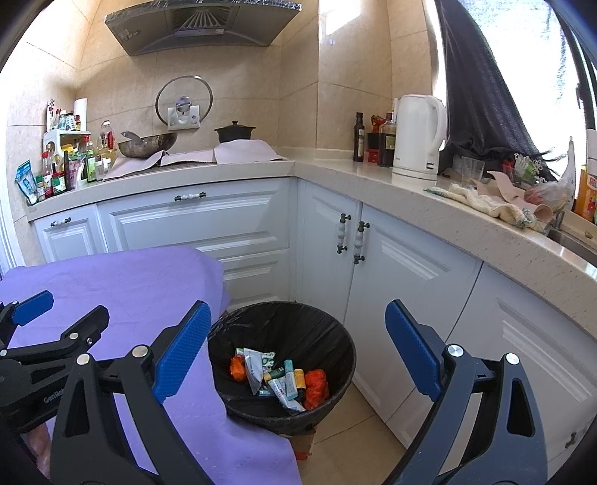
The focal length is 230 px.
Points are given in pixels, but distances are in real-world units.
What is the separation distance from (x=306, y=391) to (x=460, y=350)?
36.2 centimetres

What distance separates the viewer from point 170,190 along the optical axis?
70.0 cm

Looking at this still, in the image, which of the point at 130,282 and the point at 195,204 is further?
the point at 195,204

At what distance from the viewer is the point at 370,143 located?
973mm

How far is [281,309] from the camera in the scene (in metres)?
0.469

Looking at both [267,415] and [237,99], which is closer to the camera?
[267,415]

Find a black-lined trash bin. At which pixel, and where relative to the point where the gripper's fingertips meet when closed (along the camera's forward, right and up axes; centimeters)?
[328,336], offset (28.0, 5.4, -14.4)

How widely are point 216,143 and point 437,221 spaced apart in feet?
4.008

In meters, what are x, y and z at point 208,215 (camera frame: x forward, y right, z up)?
(0.798, -0.335, 0.094)

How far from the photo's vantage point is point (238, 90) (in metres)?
1.089

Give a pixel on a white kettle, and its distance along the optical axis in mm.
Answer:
[418, 142], 547 mm

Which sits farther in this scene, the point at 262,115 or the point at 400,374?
the point at 262,115

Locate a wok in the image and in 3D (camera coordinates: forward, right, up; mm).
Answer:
(147, 146), at (746, -631, 395)

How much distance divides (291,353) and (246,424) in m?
0.220

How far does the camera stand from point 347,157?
1.002 metres

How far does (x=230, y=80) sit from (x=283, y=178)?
30.97 inches

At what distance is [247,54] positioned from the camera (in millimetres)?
1003

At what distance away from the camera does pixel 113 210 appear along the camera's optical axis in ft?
2.064

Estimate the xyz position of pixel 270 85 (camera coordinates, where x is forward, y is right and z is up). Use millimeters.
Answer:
(1144, -170, 937)

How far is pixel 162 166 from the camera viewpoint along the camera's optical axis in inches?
27.84
